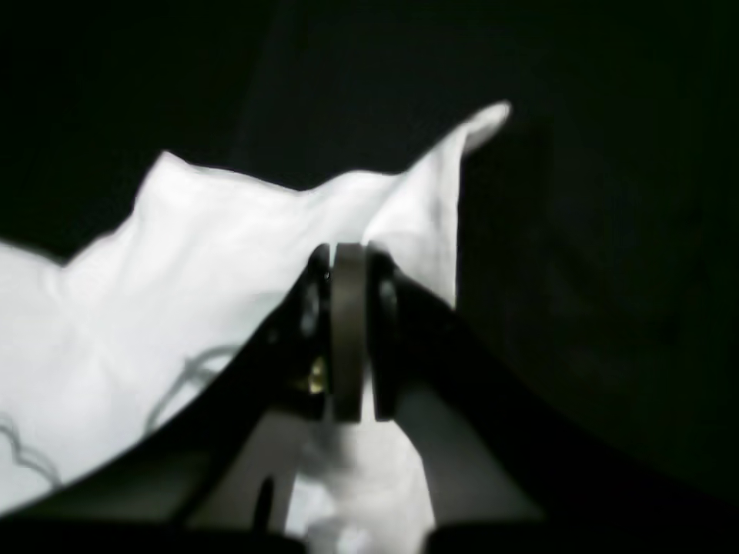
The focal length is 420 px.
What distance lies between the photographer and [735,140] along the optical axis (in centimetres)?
19.3

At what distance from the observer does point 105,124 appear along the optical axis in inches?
7.46

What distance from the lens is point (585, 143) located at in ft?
0.629

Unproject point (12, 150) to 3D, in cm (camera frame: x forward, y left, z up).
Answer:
(18.8, 16.5, 5.8)

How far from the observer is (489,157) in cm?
19.0

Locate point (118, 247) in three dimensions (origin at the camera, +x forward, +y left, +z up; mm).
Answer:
(186, 113, 13)

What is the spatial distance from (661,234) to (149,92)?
0.240 metres

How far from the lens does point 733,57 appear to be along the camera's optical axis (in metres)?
0.195

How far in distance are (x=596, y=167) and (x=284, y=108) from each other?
14.2cm

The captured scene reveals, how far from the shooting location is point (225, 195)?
17.6 cm

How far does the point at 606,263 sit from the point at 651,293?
0.024 metres

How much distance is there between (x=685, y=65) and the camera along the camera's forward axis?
194mm

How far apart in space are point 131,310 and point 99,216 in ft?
0.149

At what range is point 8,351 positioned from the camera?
185 millimetres

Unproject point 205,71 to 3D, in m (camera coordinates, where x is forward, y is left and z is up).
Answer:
(0.191, 0.076, 0.094)

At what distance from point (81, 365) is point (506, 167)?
21.0 cm

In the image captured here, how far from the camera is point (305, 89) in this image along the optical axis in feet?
0.624

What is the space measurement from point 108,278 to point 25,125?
0.082 meters
